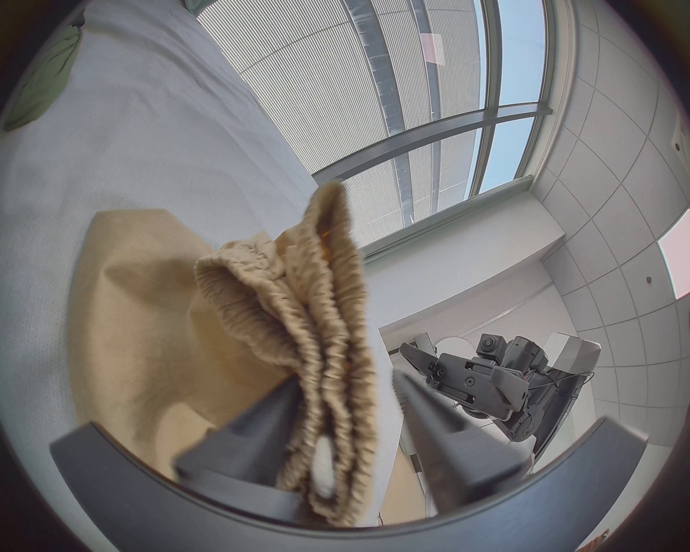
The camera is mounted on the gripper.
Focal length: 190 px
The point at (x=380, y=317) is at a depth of 2.0 metres.
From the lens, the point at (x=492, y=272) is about 1.7 metres away.
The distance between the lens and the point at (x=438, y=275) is 1.9 metres.
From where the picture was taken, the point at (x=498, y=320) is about 2.1 metres away.
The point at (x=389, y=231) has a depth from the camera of 2.1 metres.
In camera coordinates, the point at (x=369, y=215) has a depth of 1.8 metres.
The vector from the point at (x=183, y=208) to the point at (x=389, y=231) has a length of 2.1 metres.
